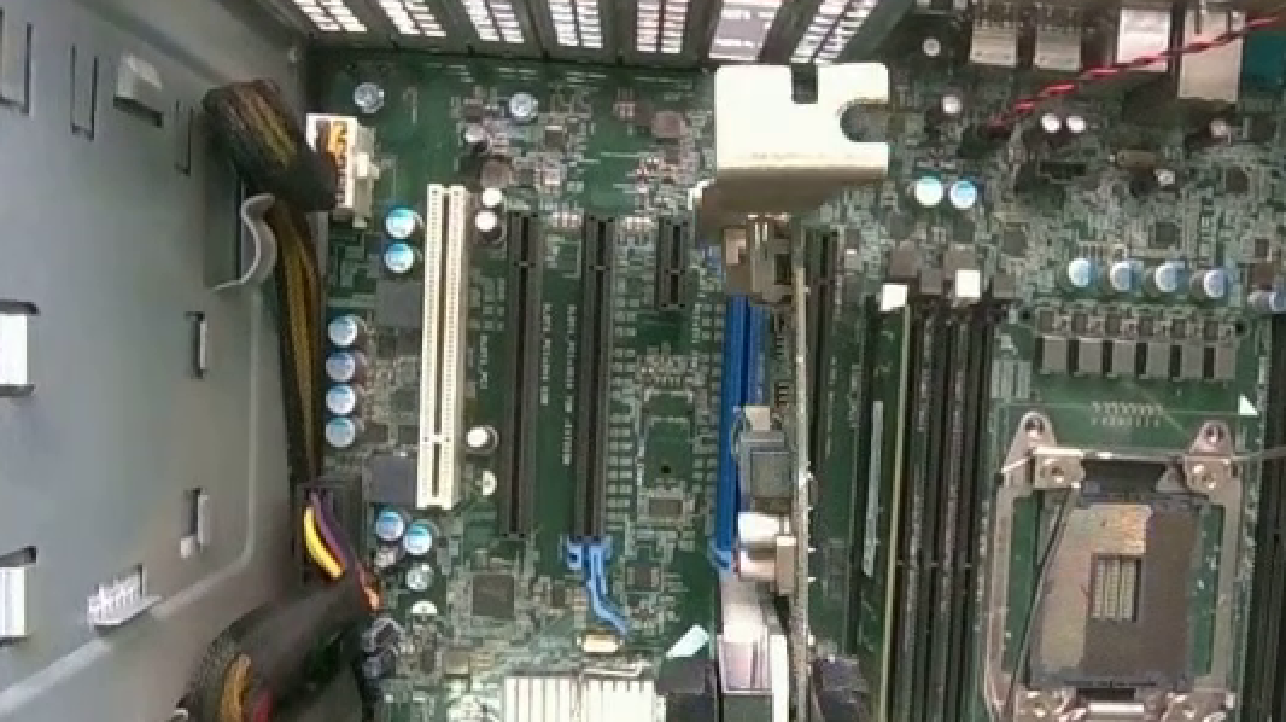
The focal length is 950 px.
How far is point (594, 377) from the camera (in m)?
0.263
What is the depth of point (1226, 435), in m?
0.280
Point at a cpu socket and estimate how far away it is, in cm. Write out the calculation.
Position in the image: (1115, 590)
Edge pixels: (986, 584), (1237, 596)
Size in the image = sqrt((1237 - 986)^2 + (596 - 584)^2) = 251 px
True size ≈ 7.8 cm
Distance from the camera = focal length * true size / size in the image = 950 * 7.8 / 251 = 29.5 cm
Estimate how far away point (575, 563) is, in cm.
25.5
